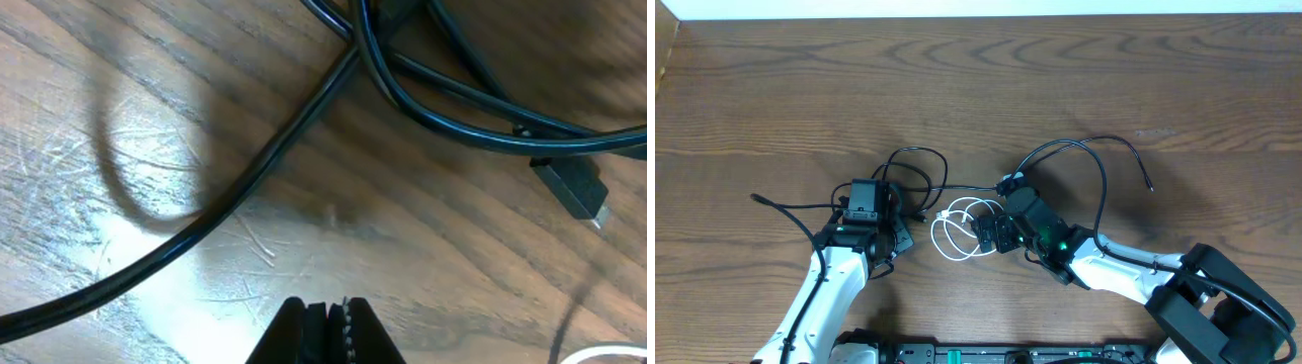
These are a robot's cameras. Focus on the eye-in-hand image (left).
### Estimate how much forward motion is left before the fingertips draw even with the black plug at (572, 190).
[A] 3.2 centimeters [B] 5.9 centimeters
A

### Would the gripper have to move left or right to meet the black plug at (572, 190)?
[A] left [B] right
B

